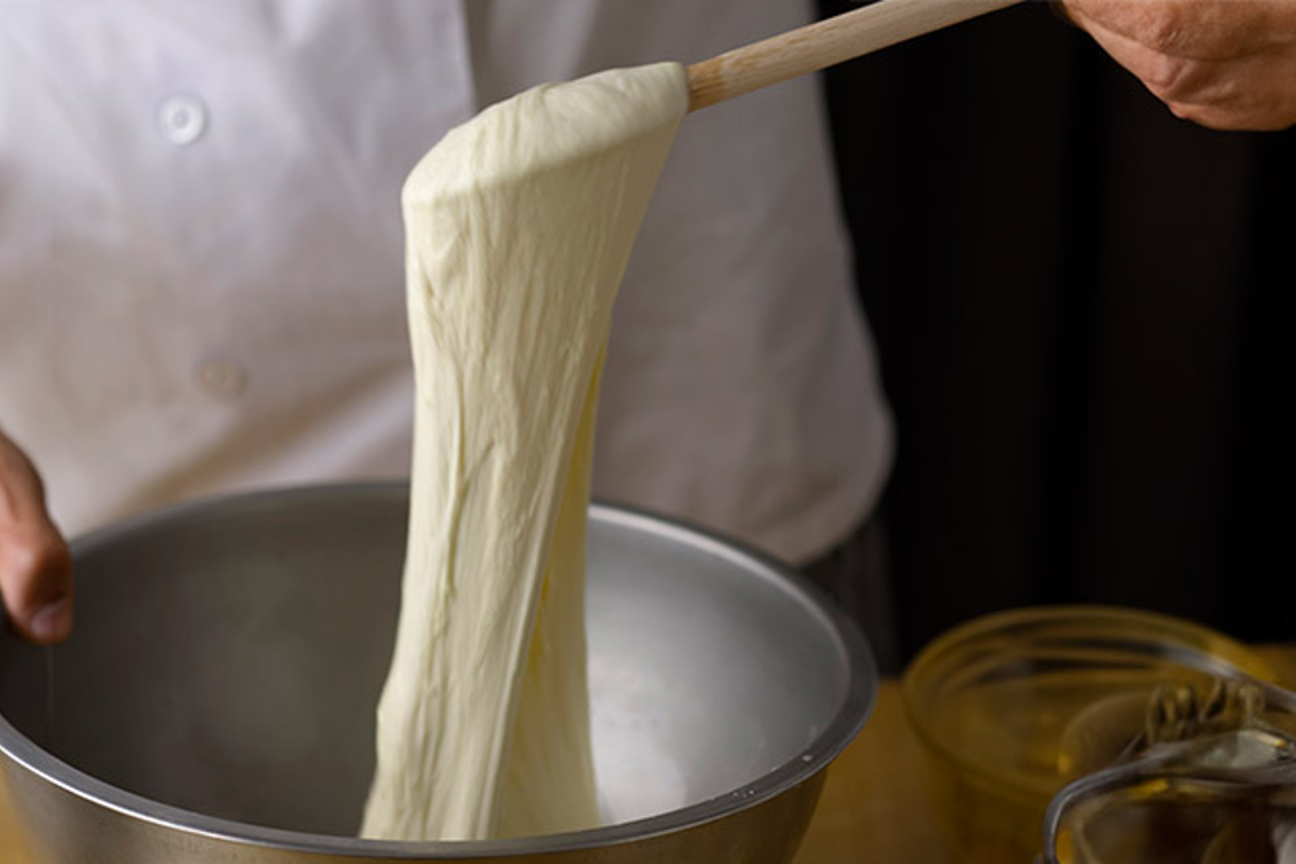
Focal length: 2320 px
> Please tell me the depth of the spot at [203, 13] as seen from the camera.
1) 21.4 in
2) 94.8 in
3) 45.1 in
3
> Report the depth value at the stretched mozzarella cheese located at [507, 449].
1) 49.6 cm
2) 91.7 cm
2
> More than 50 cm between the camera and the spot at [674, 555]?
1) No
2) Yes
2
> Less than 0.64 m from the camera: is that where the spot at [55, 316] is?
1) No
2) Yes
1
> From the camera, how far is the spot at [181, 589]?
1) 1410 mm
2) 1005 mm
2
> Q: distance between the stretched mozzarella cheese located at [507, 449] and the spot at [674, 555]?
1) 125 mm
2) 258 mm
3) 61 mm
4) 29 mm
1
